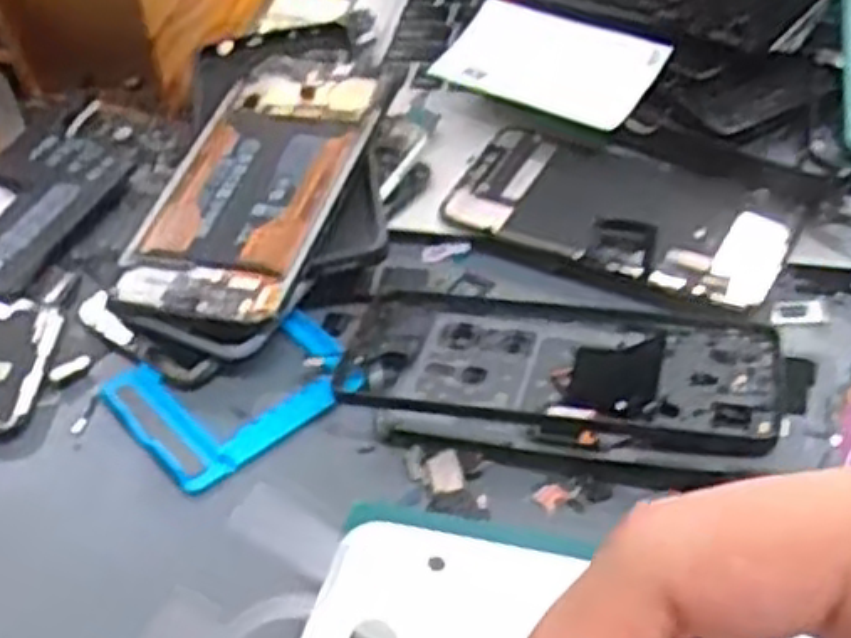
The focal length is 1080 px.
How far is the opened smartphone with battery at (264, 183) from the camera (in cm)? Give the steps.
Edge pixels: (311, 72), (183, 318)
Actual size ~ 11.5 cm
Apparent size = sqrt((311 - 183)**2 + (318 - 72)**2) = 277 px
Distance from the camera = focal length * actual size / apparent size = 1080 * 11.5 / 277 = 44.8 cm
